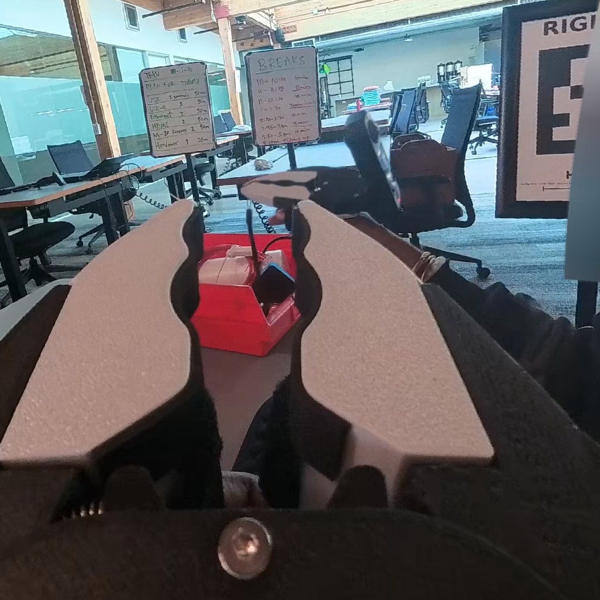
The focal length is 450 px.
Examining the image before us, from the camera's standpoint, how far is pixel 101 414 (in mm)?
68

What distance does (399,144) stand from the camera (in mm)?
2082

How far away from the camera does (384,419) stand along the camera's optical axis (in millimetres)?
72

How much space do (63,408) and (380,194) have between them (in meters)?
0.453

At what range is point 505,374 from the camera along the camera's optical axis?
0.266 feet

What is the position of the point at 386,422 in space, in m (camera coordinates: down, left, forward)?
(0.017, -0.012, 0.072)

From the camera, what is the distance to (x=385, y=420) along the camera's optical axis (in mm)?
72

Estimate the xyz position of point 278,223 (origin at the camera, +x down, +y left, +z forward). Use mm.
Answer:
(-98, 28, 538)

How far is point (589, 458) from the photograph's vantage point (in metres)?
0.071

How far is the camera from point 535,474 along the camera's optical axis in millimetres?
68

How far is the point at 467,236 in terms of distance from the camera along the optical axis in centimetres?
313.0

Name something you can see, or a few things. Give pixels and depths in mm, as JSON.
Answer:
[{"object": "red bin", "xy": [238, 323], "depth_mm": 564}]
